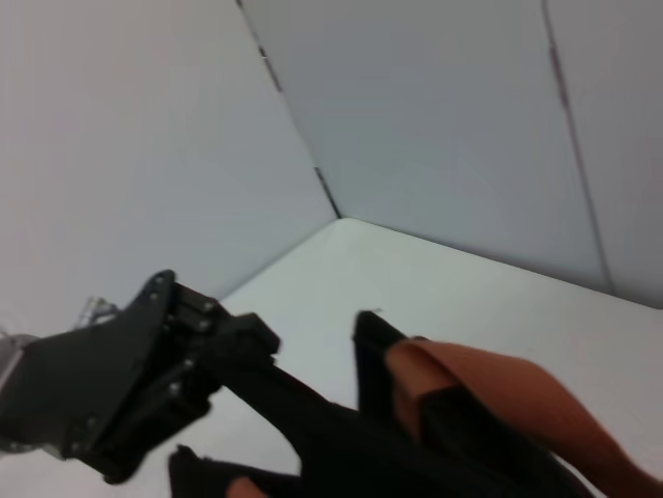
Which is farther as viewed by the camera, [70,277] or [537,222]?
[70,277]

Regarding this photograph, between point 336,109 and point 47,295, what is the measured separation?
0.38m

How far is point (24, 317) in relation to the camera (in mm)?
686

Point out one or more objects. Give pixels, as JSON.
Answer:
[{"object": "bag", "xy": [342, 446]}]

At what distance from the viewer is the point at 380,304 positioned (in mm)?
638

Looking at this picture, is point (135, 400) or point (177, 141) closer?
point (135, 400)

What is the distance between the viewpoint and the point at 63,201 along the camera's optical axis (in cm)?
68.2

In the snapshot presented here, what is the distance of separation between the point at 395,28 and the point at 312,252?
13.10 inches

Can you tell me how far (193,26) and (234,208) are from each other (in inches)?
8.51

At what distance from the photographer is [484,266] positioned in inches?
24.47

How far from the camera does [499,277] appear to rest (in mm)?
597

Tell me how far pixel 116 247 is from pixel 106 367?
0.52 m

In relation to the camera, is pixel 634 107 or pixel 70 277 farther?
pixel 70 277

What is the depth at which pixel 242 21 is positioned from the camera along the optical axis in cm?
74.2

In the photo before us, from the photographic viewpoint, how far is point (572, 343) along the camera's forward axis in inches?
19.20

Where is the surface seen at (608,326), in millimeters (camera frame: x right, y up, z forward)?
(209, -59, 489)

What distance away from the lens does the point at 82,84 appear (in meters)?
0.67

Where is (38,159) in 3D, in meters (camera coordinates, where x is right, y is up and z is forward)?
(-0.312, 0.095, 0.659)
